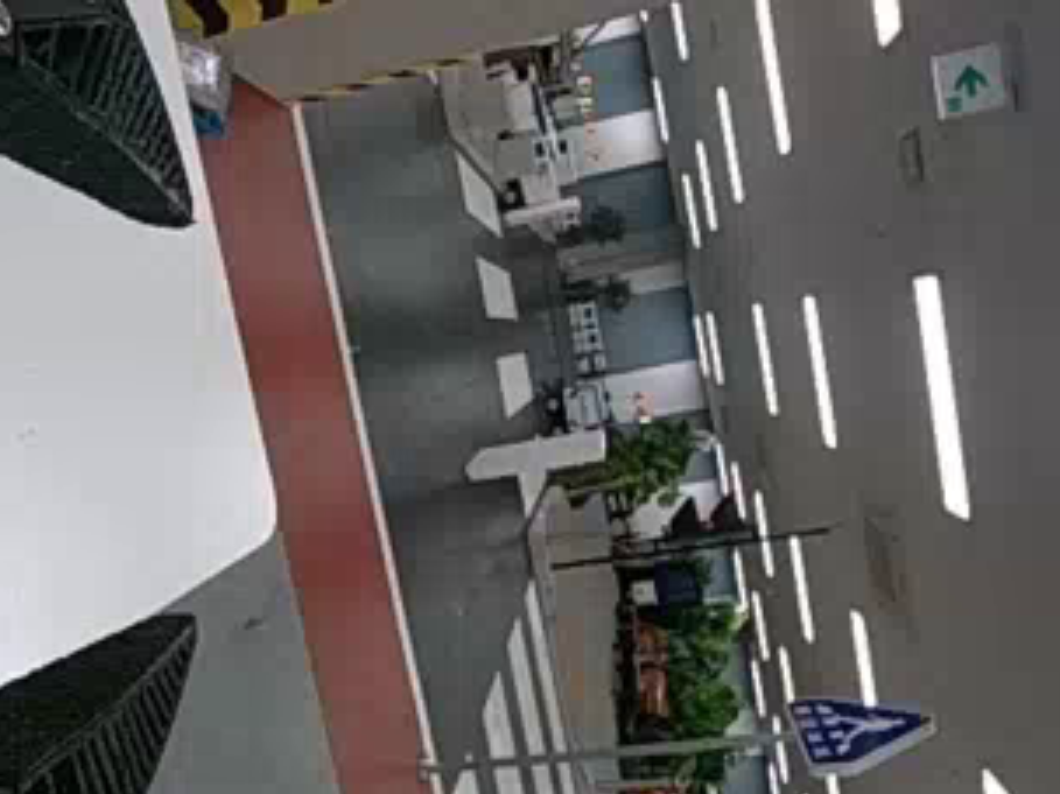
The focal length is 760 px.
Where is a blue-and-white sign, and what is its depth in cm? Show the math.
Location: (855, 736)
Opposite edges: (799, 738), (928, 738)
Size in the image = 928 - 799 = 129 px
Physical size ≈ 45.1 cm
Distance = focal length · physical size / size in the image = 760 · 45.1 / 129 = 265.7 cm
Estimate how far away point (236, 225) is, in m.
2.45
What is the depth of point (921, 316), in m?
3.85
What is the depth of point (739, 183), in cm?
810.8
